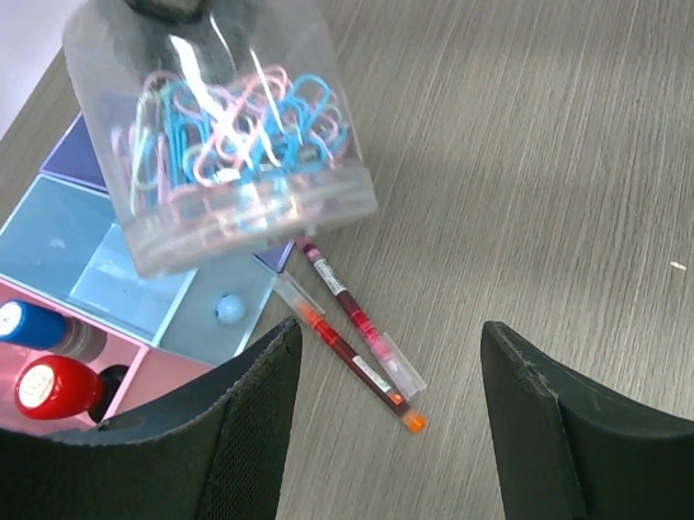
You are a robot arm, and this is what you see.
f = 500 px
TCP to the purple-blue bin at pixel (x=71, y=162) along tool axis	8 inches
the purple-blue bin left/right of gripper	left
